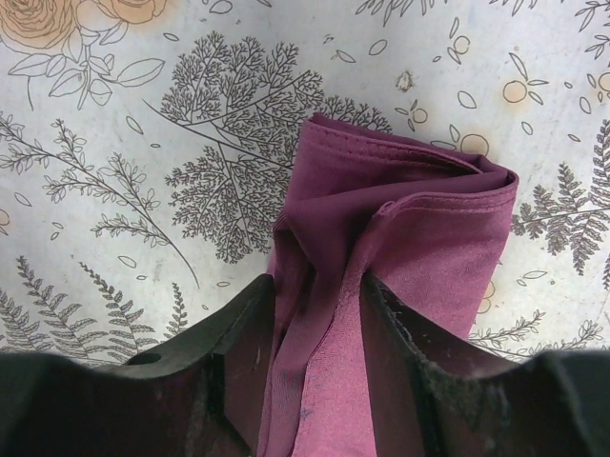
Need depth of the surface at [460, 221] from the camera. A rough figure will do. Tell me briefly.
The range from the camera to the surface at [460, 221] is 15 cm.

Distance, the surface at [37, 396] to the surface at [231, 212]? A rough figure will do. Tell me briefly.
Taking depth into account, the surface at [37, 396] and the surface at [231, 212] are 14 cm apart.

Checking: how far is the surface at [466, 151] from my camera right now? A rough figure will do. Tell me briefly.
Looking through the camera, the surface at [466, 151] is about 16 cm away.

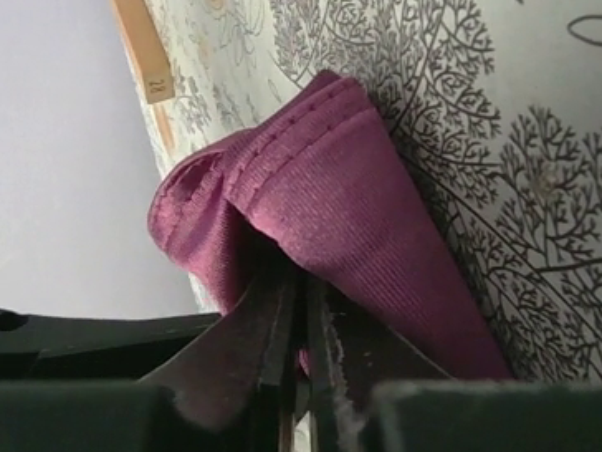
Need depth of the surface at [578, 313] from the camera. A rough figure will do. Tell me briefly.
The range from the camera to the surface at [578, 313] is 9 cm.

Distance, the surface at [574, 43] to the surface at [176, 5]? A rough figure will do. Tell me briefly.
Taking depth into account, the surface at [574, 43] and the surface at [176, 5] are 23 cm apart.

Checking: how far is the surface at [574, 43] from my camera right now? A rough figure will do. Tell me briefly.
Looking through the camera, the surface at [574, 43] is about 7 cm away.

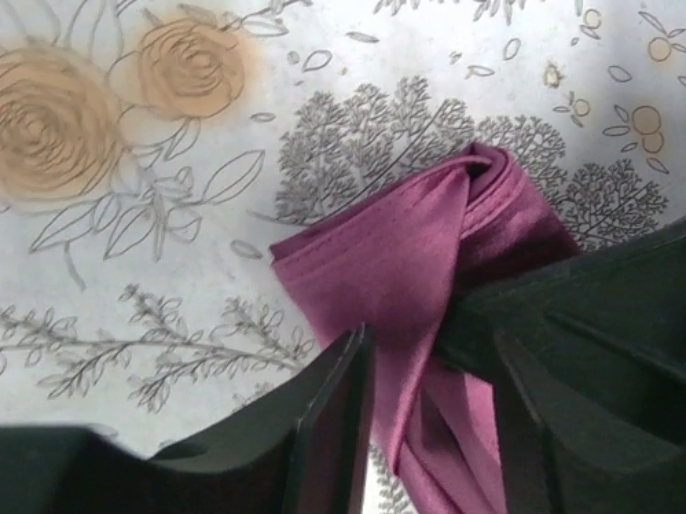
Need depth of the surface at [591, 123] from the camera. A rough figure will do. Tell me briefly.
The range from the camera to the surface at [591, 123] is 18 cm.

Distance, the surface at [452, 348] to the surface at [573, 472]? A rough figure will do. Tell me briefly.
Taking depth into account, the surface at [452, 348] and the surface at [573, 472] are 9 cm apart.

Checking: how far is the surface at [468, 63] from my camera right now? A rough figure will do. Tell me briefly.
Looking through the camera, the surface at [468, 63] is about 18 cm away.

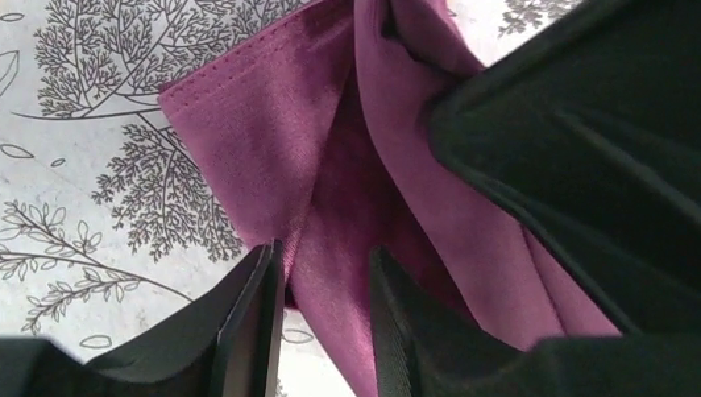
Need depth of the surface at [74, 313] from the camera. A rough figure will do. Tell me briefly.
The range from the camera to the surface at [74, 313] is 16 cm.

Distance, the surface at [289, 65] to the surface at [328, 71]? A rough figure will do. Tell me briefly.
Taking depth into account, the surface at [289, 65] and the surface at [328, 71] are 1 cm apart.

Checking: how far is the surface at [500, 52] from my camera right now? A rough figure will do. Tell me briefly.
Looking through the camera, the surface at [500, 52] is about 19 cm away.

